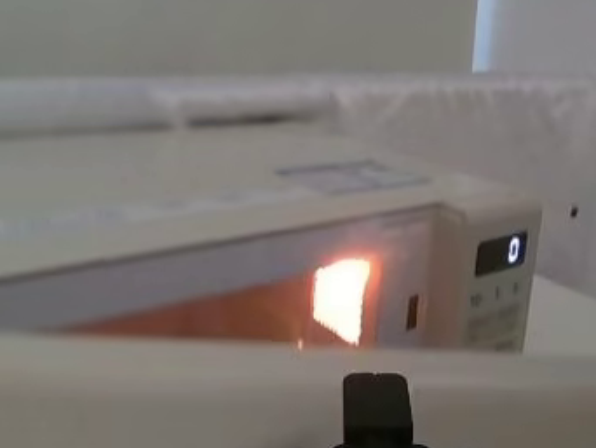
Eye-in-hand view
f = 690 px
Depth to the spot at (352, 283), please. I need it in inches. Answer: ~17.7 in
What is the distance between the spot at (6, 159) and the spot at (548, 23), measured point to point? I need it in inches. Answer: ~34.5 in
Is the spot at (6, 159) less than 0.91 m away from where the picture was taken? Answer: yep
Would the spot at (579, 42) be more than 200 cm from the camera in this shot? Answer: nope
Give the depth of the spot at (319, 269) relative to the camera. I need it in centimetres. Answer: ~39.0 cm
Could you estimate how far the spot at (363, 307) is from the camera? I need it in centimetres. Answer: ~45.0 cm
